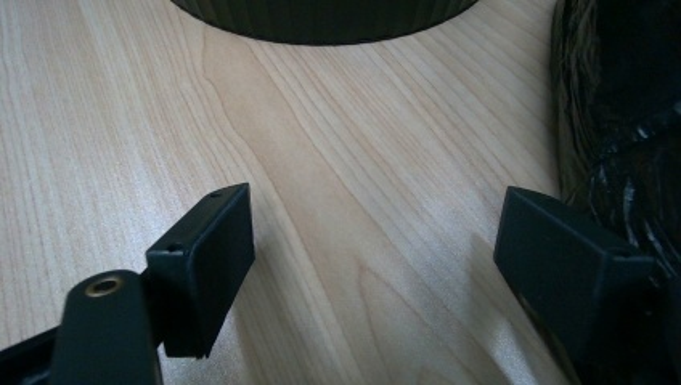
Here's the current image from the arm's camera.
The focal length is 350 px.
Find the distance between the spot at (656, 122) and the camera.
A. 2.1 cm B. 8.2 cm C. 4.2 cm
B
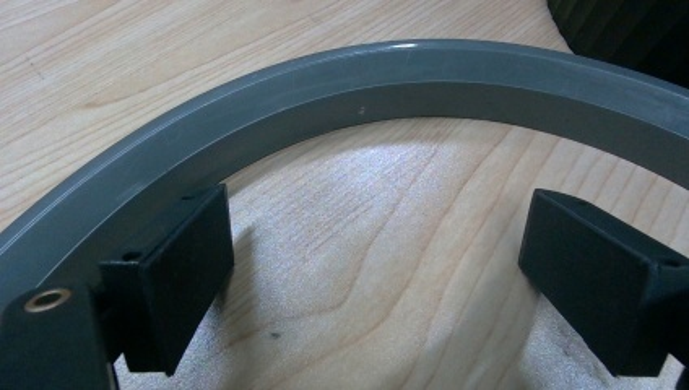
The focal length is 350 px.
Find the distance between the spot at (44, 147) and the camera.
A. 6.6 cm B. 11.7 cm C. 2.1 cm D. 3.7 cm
B
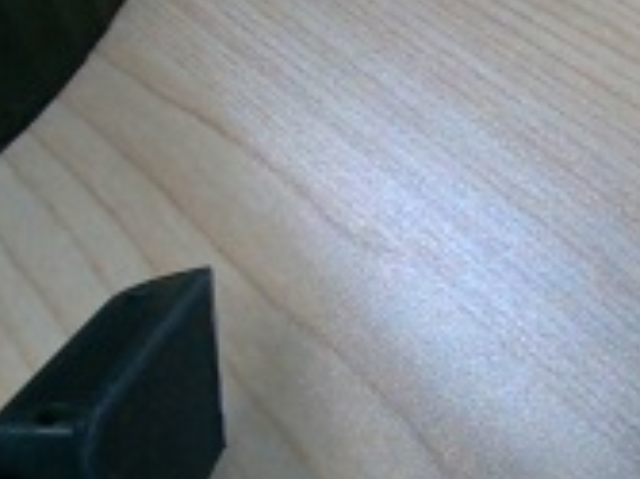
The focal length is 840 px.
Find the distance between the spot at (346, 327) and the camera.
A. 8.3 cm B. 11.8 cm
B
